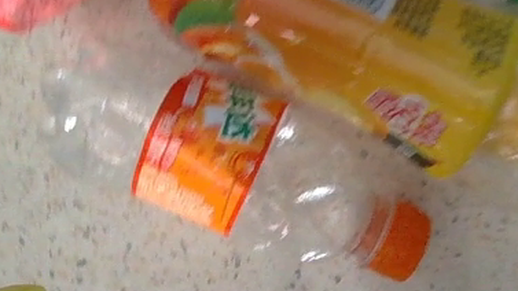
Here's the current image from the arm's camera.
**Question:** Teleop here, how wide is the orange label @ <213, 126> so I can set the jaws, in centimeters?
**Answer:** That'd be about 4.1 cm.

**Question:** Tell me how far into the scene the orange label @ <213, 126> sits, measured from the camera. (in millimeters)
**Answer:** 190 mm or so.

